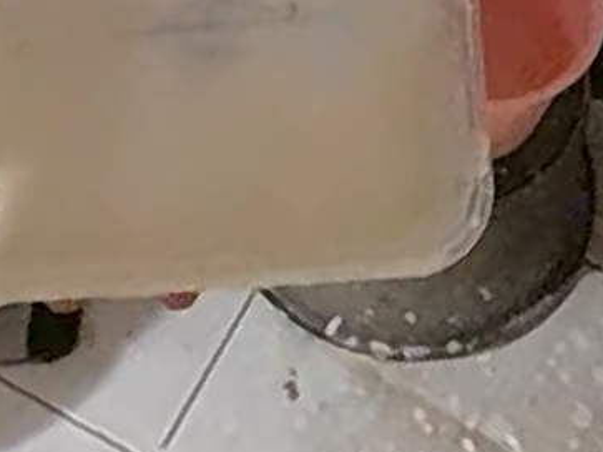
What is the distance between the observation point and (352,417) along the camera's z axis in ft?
2.910

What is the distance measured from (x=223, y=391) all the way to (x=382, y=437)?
126mm

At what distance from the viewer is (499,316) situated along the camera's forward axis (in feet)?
2.925

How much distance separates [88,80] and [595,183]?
2.011 ft

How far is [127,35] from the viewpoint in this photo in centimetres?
36.2

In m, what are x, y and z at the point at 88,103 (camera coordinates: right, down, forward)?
(-0.066, -0.038, 0.360)

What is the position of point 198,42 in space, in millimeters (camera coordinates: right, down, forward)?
(-32, -58, 362)

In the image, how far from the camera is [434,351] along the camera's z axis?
0.886 meters

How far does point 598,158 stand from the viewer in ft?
2.950

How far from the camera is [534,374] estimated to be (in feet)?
2.876

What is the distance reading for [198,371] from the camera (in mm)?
905

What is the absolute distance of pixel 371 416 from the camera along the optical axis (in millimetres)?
885

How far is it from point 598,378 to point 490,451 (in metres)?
0.099

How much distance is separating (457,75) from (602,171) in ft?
1.981

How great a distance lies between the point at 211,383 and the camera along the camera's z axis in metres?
0.899

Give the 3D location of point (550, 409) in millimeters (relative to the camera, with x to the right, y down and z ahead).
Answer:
(187, 137, 870)
